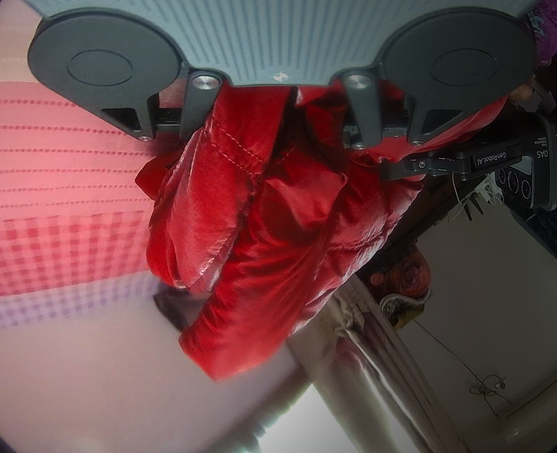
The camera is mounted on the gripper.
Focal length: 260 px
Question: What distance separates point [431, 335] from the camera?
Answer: 131.1cm

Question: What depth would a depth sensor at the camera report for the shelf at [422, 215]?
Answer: 92.4cm

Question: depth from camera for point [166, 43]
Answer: 4.1cm

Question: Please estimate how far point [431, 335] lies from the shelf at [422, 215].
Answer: 90.8cm

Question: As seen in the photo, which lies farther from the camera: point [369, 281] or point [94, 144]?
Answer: Point [369, 281]

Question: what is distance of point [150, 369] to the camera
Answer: 37.7cm

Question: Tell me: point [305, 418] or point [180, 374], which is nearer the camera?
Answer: Point [180, 374]

